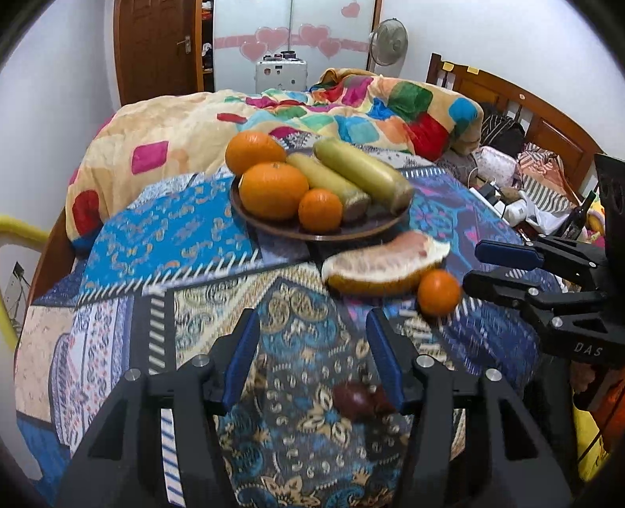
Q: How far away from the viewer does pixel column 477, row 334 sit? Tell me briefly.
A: 14.8cm, roughly.
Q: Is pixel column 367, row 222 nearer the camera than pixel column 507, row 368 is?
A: no
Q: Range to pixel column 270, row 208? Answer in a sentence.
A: I'd say 19.6cm.
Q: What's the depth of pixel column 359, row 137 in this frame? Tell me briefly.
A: 55.5cm from the camera.
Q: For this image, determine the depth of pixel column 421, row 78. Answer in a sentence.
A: That's 132.8cm.
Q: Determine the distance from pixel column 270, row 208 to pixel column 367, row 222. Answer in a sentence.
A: That's roughly 8.8cm.
